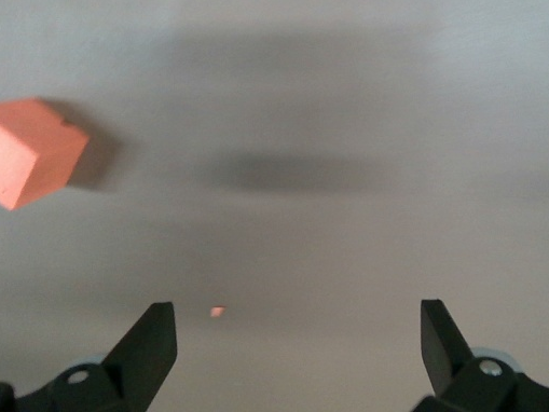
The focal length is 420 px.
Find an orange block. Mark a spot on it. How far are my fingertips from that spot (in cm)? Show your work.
Where the fingertips would meet: pixel (298, 306), depth ≈ 16.4 cm
Orange block: pixel (29, 150), depth ≈ 32.0 cm
Forward = object depth - fingertip depth = 32.0 - 16.4 = 15.6 cm
Right of the fingertips ≈ -21.9 cm
Down from the fingertips ≈ -6.3 cm
Straight-line distance = √(forward² + right² + down²) = √(15.6² + (-21.9)² + (-6.3)²) = 27.6 cm
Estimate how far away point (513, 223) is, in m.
0.341
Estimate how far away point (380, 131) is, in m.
0.340
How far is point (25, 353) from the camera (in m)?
0.460
